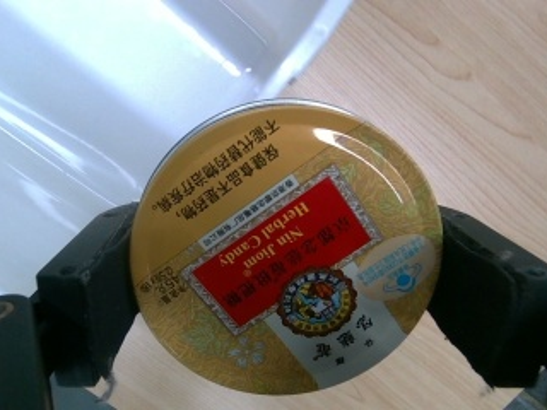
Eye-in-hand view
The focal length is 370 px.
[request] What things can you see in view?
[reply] I can see a round gold tin, a shiny white plastic object, a light wood-grain surface and black gripper fingers.
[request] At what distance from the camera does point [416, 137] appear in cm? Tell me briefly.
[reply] Depth: 26.5 centimeters.
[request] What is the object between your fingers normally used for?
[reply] It is normally used for holding herbal candies.
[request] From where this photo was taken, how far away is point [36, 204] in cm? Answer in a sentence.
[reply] It's about 23.3 centimeters away.
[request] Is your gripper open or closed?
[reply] Partly open, around an object
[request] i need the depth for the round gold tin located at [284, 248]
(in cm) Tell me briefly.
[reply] Maybe 7.8 centimeters.
